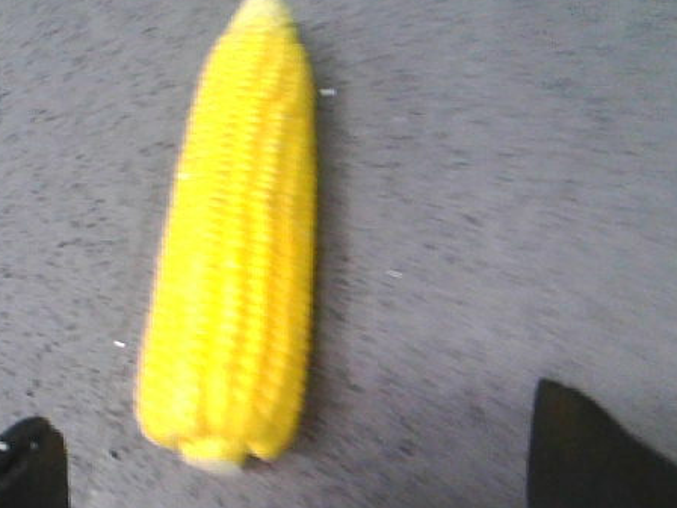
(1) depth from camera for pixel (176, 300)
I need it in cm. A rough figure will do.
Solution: It's roughly 23 centimeters from the lens.
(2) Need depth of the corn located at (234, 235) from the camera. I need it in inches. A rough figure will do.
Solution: I'd say 9 inches.
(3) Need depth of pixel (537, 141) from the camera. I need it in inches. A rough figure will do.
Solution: 12 inches from the camera.
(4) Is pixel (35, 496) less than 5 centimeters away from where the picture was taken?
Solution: no
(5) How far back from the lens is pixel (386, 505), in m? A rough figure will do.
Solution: Its depth is about 0.24 meters.
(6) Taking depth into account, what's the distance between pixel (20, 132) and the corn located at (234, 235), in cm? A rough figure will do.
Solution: Roughly 13 centimeters.
